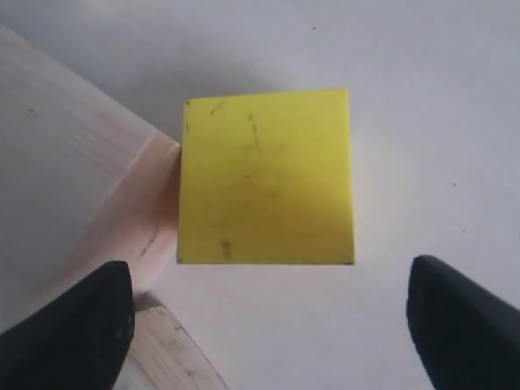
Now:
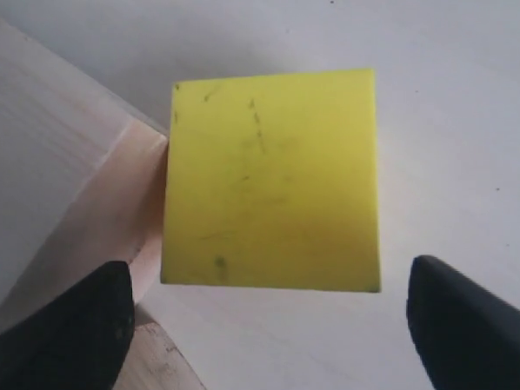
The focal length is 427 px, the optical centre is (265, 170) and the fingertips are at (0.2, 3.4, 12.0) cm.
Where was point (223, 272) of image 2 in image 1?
[228, 252]
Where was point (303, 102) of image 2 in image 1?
[292, 114]
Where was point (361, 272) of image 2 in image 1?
[339, 249]
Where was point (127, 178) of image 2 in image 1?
[148, 178]
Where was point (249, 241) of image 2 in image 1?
[250, 224]
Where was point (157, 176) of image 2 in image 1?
[172, 176]
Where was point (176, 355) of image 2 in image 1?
[182, 333]
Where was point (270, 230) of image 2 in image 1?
[267, 216]
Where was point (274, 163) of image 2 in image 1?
[269, 163]
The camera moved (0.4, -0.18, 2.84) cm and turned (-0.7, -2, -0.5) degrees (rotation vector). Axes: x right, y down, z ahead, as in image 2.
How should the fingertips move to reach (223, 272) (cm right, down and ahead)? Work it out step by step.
Same point in image 1: (228, 252)
Lens distortion: small
Without the rotation = (228, 252) rotated by (0.7, 2, 0.5) degrees = (242, 246)
Disparity in y = 246 - 272 = -26 px
Pixels from centre = 246 - 170 = 76 px
Depth = (focal length × move down - pixels from centre × move ahead) / disparity = (427 × (-0.18) - 76 × 2.84) / (-26) = (-76.86 - 215.84) / (-26) = -292.7 / (-26) = 11.3 cm
Right of the camera = (x - centre x) × depth / focal length = (223 - 265) × 11.3 / 427 = -1.1 cm
Down from the camera = (y - centre y) × depth / focal length = (272 - 170) × 11.3 / 427 = 2.7 cm
Offset = (right, down, depth) - fingertips = (-1.1, 2.7, 11.3) - (0.2, 3.4, 12.0) = (-1.3, -0.7, -0.7) cm
Between the fingers? yes
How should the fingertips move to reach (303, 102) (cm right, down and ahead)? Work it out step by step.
Same point in image 1: (292, 114)
Lens distortion: small
Without the rotation = (292, 114) rotated by (0.7, 2, 0.5) degrees = (308, 109)
Disparity in y = 109 - 102 = 7 px, too small to triangulate
Depth by eye ≈ 11.9 cm
Right of the camera = (x - centre x) × depth / focal length = (303 - 265) × 11.9 / 427 = 1.1 cm
Down from the camera = (y - centre y) × depth / focal length = (102 - 170) × 11.9 / 427 = -1.9 cm
Offset = (right, down, depth) - fingertips = (1.1, -1.9, 11.9) - (0.2, 3.4, 12.0) = (0.9, -5.3, -0.1) cm
Between the fingers? no
